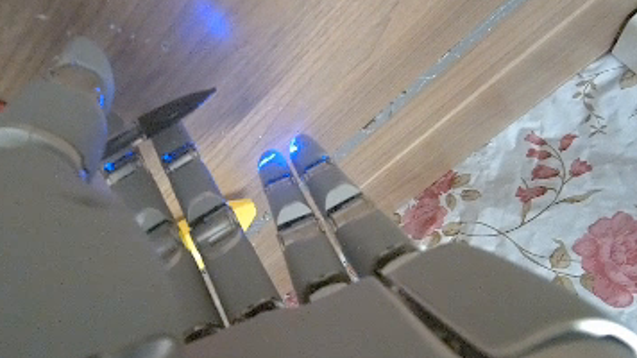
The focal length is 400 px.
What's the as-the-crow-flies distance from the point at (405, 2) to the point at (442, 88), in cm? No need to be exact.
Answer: 12cm.
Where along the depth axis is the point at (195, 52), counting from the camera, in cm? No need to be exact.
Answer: 17cm.
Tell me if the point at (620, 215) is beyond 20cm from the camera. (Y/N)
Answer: Y.
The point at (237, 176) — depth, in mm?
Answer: 268mm.
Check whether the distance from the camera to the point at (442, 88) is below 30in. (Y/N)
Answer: Y.
